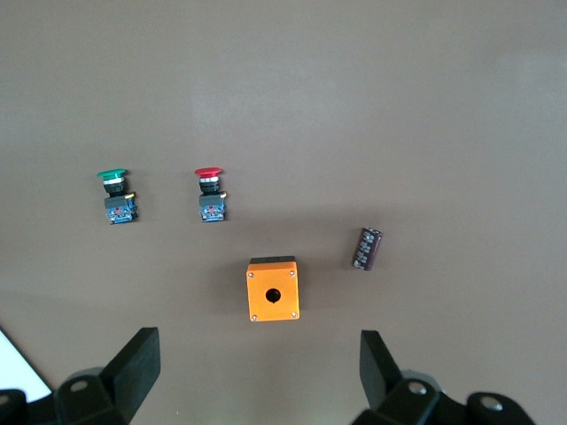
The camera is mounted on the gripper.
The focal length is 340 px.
the buttons at pixel column 212, row 207 depth from viewpoint - 0.503 m
pixel column 157, row 222 range from camera - 0.536 m
pixel column 43, row 172 observed depth - 0.519 m
distance camera to pixel column 59, row 280 - 0.552 m
